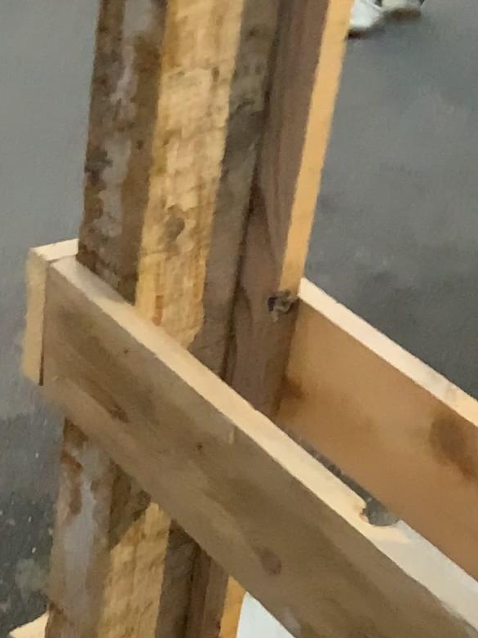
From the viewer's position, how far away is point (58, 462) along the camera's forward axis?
1192 millimetres

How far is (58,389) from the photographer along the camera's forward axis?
1.11 meters

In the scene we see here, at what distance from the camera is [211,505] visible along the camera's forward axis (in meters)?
1.01

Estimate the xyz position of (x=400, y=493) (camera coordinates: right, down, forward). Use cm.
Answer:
(14, 15, 111)

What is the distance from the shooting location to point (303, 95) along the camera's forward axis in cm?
103

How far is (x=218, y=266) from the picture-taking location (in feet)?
3.69

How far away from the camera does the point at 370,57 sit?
160 inches

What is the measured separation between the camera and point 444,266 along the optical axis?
2.74m

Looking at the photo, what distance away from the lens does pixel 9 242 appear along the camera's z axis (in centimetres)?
267

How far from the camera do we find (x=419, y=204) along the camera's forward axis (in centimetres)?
306
